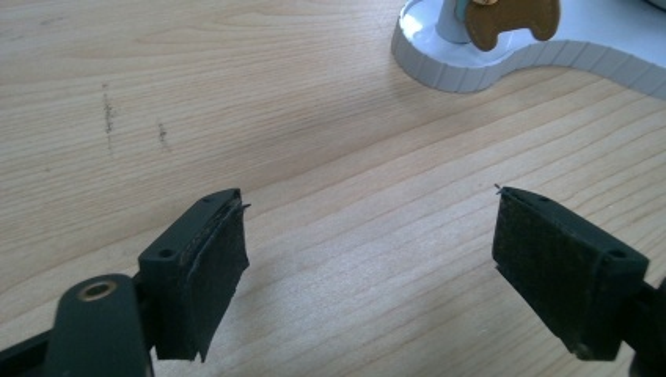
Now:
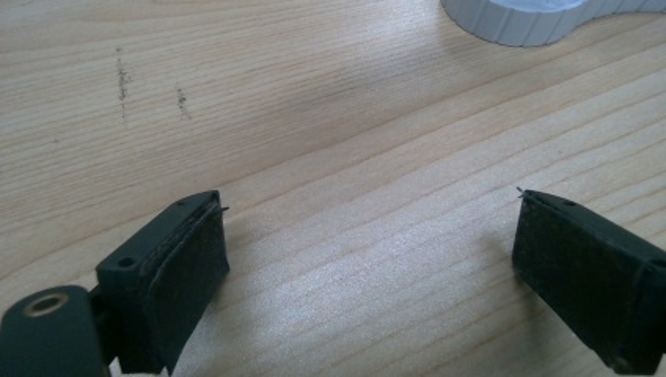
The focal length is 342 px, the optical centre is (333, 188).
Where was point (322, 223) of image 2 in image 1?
[282, 244]
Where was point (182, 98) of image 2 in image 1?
[163, 132]
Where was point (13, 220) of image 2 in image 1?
[9, 242]
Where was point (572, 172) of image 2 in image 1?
[489, 201]
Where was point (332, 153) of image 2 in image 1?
[292, 183]
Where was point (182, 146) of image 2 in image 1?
[163, 176]
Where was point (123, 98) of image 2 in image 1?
[109, 131]
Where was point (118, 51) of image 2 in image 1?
[104, 86]
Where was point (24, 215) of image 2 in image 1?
[19, 237]
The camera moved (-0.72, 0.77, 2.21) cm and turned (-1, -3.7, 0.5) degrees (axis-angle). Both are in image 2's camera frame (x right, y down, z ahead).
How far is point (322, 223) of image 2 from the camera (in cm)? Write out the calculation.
Same point in image 1: (282, 244)
Lens distortion: small
Without the rotation = (282, 244) rotated by (1, 3.7, -0.5) degrees = (305, 238)
Parallax in x = 305 - 322 = -17 px
Pixels from centre = 305 - 333 = -28 px
Depth = (focal length * move right - pixels from centre * move ahead) / parallax = (342 * (-0.72) - (-28) * 2.21) / (-17) = (-246.24 - (-61.88)) / (-17) = -184.36 / (-17) = 10.8 cm
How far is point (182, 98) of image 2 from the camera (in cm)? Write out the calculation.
Same point in image 1: (163, 132)
Lens distortion: small
Without the rotation = (163, 132) rotated by (1, 3.7, -0.5) degrees = (189, 129)
Parallax in y = 129 - 98 = 31 px
Pixels from centre = 129 - 188 = -59 px
Depth = (focal length * move down - pixels from centre * move ahead) / parallax = (342 * 0.77 - (-59) * 2.21) / 31 = (263.34 - (-130.39)) / 31 = 393.73 / 31 = 12.7 cm
